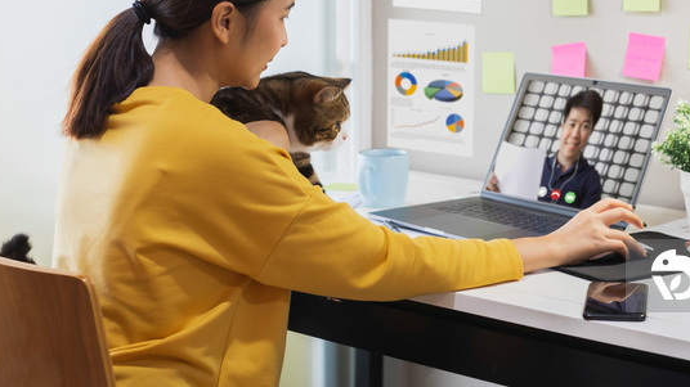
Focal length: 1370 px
Determine whether the laptop located at (537, 145) is wider than 0.4 feet. Return a boolean.
Answer: True
Which one's further back, the smartphone on desk located at (615, 301) or the laptop keyboard located at (507, 215)? Reply in plain English.
Answer: That's the laptop keyboard.
